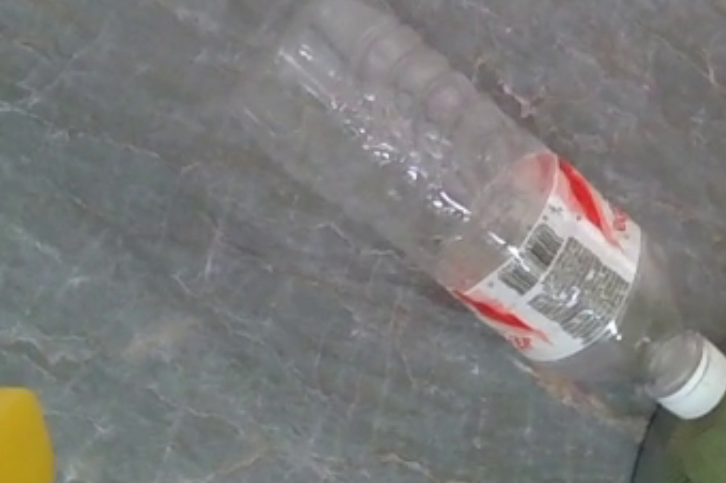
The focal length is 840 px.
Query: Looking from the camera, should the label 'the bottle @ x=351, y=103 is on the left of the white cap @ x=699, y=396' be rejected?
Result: no
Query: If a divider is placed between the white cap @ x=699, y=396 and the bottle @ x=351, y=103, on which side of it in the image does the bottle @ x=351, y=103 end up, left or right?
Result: left
